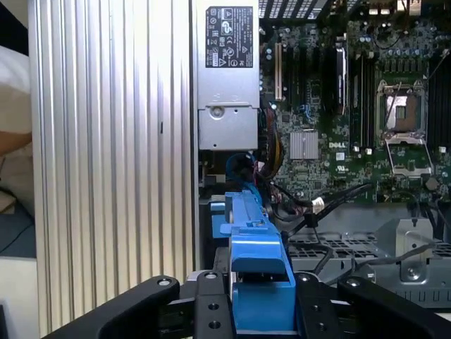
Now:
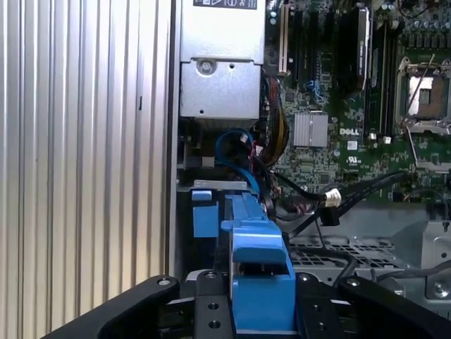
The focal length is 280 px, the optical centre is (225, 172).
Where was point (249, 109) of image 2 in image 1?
[250, 142]
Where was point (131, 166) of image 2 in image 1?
[156, 180]
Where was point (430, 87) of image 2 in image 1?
[404, 104]
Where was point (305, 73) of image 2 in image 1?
[298, 97]
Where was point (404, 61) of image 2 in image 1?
[382, 84]
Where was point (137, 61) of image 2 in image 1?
[158, 93]
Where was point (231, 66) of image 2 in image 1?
[235, 110]
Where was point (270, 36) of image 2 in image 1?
[267, 69]
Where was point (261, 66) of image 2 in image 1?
[257, 108]
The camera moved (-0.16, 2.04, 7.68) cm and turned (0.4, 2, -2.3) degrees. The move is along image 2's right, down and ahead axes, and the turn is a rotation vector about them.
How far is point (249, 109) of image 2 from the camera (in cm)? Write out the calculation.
In image 1: (250, 142)
Lens distortion: small
Without the rotation = (250, 142) rotated by (-0.4, -2, 2.3) degrees = (241, 145)
Disparity in y = 145 - 109 = 36 px
Pixels from centre = 145 - 172 = -27 px
Depth = (focal length * move down - pixels from centre * move ahead) / disparity = (280 * 2.04 - (-27) * 7.68) / 36 = (571.2 - (-207.36)) / 36 = 778.56 / 36 = 21.6 cm
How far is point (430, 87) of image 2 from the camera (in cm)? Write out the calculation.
In image 1: (404, 104)
Lens distortion: small
Without the rotation = (404, 104) rotated by (-0.4, -2, 2.3) degrees = (393, 114)
Disparity in x = 393 - 430 = -37 px
Pixels from centre = 393 - 225 = 168 px
Depth = (focal length * move right - pixels from centre * move ahead) / disparity = (280 * (-0.16) - 168 * 7.68) / (-37) = (-44.8 - 1290.24) / (-37) = -1335.04 / (-37) = 36.1 cm
